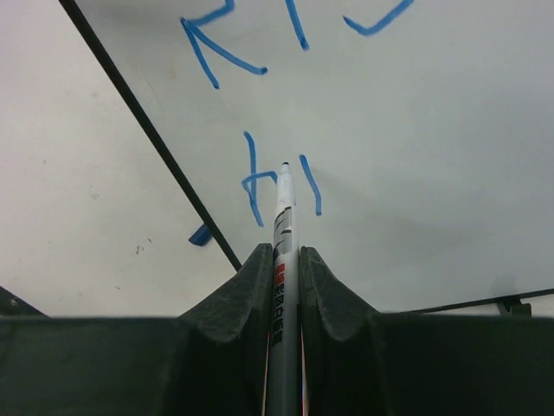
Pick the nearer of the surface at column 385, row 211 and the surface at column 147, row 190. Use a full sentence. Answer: Of the surface at column 385, row 211 and the surface at column 147, row 190, nearest the camera position is the surface at column 385, row 211.
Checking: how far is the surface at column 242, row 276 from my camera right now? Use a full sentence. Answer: The depth of the surface at column 242, row 276 is 11 cm.
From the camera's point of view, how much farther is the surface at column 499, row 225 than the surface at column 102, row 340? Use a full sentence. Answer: In this image, the surface at column 499, row 225 is behind the surface at column 102, row 340 by roughly 19 cm.
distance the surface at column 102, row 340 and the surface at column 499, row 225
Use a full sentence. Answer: The straight-line distance between the surface at column 102, row 340 and the surface at column 499, row 225 is 24 cm.
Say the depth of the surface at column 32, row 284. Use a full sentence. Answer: The surface at column 32, row 284 lies at roughly 42 cm from the camera.
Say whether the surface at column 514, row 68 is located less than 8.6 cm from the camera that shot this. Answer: nope
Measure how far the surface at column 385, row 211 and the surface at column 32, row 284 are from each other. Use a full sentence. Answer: Going straight from the surface at column 385, row 211 to the surface at column 32, row 284 covers 40 cm.
